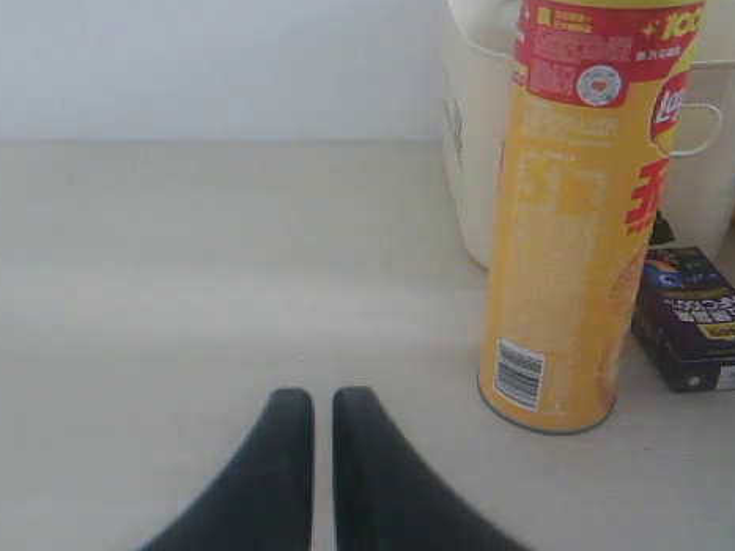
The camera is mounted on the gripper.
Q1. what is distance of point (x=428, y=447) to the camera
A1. ~366mm

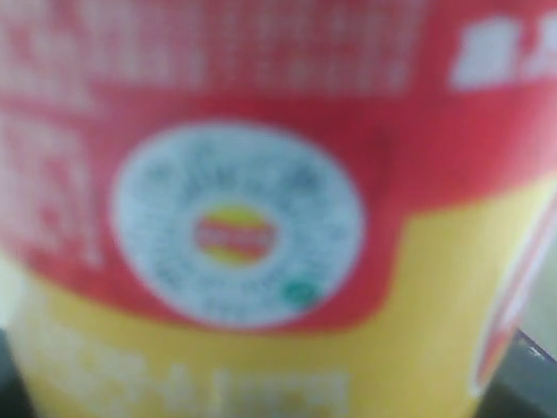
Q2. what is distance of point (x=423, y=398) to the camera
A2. ~65mm

